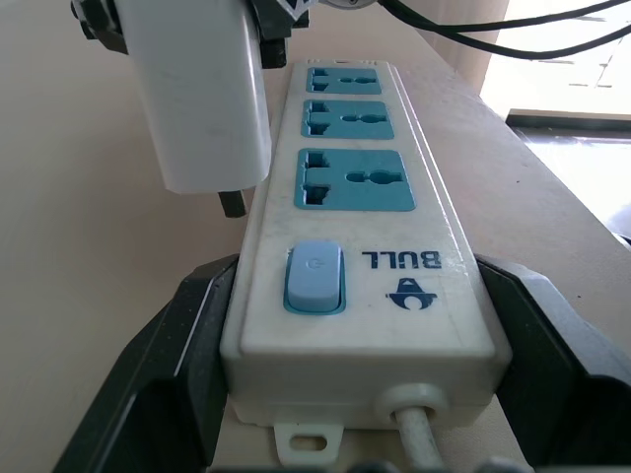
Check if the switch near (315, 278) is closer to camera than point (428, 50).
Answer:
yes
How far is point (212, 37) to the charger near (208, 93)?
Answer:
1.0 centimeters
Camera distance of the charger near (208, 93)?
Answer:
7.5 centimeters
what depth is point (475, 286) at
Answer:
8.4 centimeters
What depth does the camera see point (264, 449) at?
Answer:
9.0 centimeters
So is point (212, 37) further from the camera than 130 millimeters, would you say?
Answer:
no
